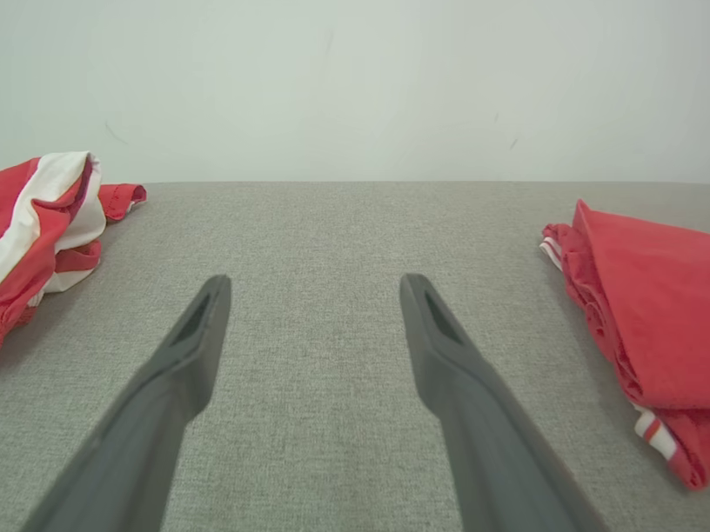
**How far is point <134, 341> from where the picture was taken?
[1] 237 mm
[2] 124 mm
[3] 64 mm**
[1]

**Which sits in front relative to the camera, point <530, 270> or point <79, 365>?
[1] point <530, 270>
[2] point <79, 365>**
[2]

**So how far is point <404, 13> from point <530, 270>?
[1] 581 mm
[2] 401 mm
[3] 276 mm
[4] 842 mm**
[2]

